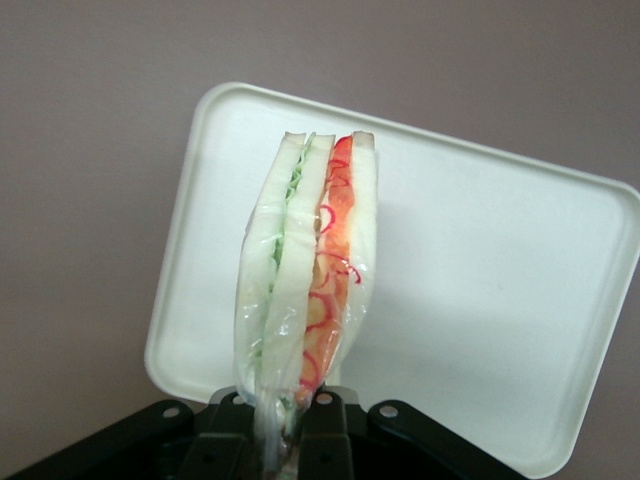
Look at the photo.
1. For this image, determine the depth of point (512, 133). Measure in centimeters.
It's about 31.9 cm away.
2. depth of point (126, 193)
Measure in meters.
That's 0.326 m.
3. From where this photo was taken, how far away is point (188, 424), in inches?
4.3 in or so.
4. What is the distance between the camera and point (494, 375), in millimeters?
I'd say 337 mm.
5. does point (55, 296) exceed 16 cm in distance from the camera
Yes
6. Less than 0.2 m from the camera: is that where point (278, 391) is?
Yes
